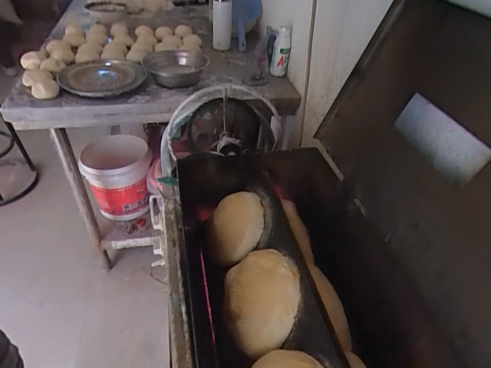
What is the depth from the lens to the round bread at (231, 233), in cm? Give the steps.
Edge pixels: (234, 193), (234, 264)
True size across the line of sight ≈ 12.3 cm
Size in the image = 264 − 193 = 71 px
Focal length ≈ 340 px
Depth = focal length × true size / size in the image = 340 × 12.3 / 71 = 58.9 cm
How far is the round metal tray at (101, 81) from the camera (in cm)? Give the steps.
Edge pixels: (56, 80), (147, 74)
True size across the line of sight ≈ 25.5 cm
Size in the image = √((147 − 56)² + (80 − 74)²) = 91 px
Depth = focal length × true size / size in the image = 340 × 25.5 / 91 = 95.3 cm
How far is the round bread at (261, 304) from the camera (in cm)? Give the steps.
Edge pixels: (259, 249), (259, 357)
True size across the line of sight ≈ 15.4 cm
Size in the image = 357 − 249 = 108 px
Depth = focal length × true size / size in the image = 340 × 15.4 / 108 = 48.5 cm
